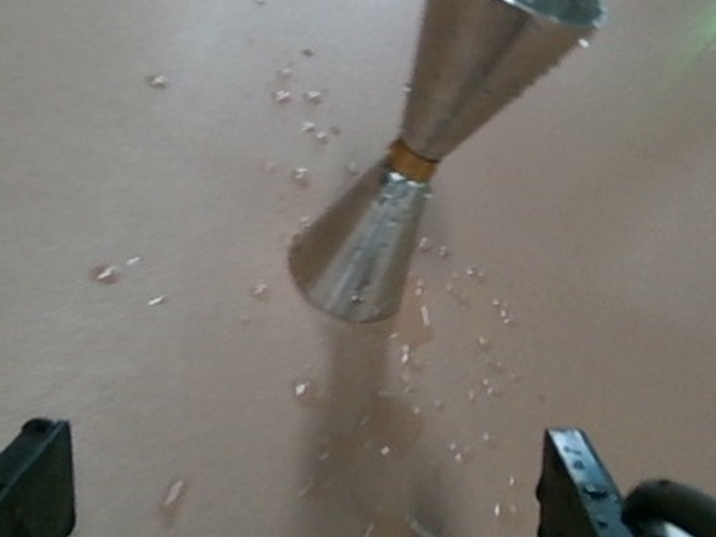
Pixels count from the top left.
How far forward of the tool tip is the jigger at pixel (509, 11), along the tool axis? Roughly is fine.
Around 0.03 m.
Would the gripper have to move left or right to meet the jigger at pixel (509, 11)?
Right.
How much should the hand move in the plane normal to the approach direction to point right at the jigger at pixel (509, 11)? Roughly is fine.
Right 0.05 m, then up 0.10 m.
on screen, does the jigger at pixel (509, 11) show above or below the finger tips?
Above.
